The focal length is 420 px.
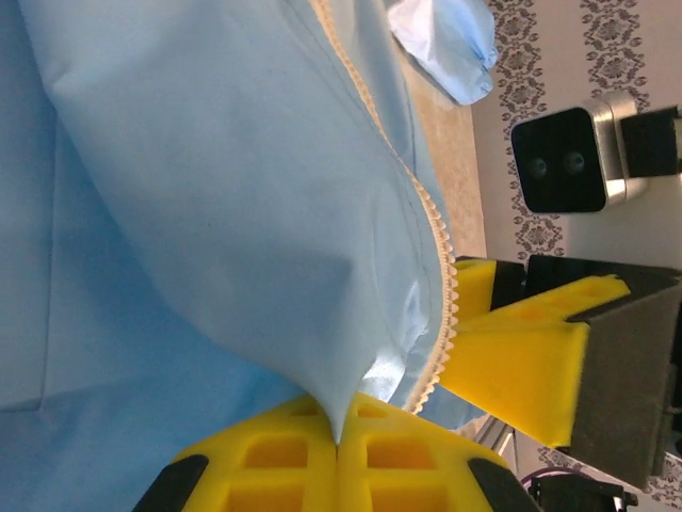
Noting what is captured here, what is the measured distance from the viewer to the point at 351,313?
8.1cm

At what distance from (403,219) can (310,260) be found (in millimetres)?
27

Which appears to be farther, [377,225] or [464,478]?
[377,225]

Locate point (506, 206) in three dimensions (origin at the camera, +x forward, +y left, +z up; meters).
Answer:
(0.698, -0.289, 0.089)

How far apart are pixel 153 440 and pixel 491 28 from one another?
25.21 inches

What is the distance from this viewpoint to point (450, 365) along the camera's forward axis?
11.6 cm

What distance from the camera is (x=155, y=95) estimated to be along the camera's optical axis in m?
0.11

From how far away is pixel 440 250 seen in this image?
108mm

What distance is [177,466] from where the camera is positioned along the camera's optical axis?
6.2 cm

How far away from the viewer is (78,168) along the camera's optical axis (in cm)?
13.9

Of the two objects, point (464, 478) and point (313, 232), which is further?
point (313, 232)

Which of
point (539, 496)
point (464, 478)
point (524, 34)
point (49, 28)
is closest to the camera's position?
point (464, 478)

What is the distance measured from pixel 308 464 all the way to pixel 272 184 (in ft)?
0.19

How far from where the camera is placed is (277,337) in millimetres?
87

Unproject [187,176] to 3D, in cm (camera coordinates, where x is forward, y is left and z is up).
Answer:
(10.3, 3.6, 2.0)

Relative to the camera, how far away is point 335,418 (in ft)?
0.25

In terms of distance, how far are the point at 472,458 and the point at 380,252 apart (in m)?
0.04
